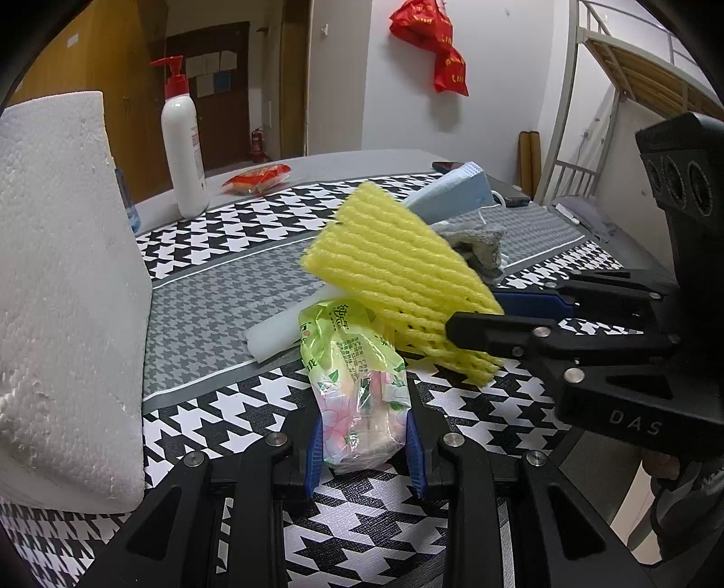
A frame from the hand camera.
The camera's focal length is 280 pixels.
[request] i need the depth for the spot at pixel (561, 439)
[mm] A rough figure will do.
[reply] 112 mm
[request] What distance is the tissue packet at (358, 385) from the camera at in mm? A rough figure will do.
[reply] 102 mm
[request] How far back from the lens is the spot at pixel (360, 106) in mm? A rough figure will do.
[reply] 1060 mm
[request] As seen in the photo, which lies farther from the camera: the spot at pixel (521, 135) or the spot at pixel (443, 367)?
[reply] the spot at pixel (521, 135)
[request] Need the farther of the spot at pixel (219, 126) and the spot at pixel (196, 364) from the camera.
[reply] the spot at pixel (219, 126)
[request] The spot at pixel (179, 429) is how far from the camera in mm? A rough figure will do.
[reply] 108 mm
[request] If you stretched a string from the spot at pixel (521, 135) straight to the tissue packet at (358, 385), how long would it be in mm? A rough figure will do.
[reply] 2354 mm
